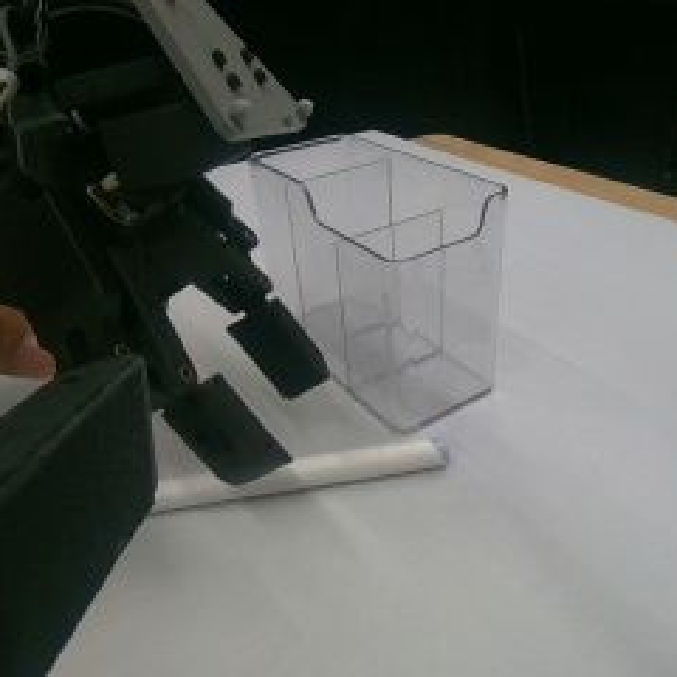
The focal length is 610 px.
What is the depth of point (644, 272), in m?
0.39
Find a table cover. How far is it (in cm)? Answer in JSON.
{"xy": [616, 351], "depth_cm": 32.2}
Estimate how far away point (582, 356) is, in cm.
31.9
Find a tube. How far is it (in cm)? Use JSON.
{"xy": [334, 469], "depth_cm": 24.6}
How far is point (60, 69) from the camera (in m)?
0.16
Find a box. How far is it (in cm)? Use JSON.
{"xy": [390, 283], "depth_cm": 23.0}
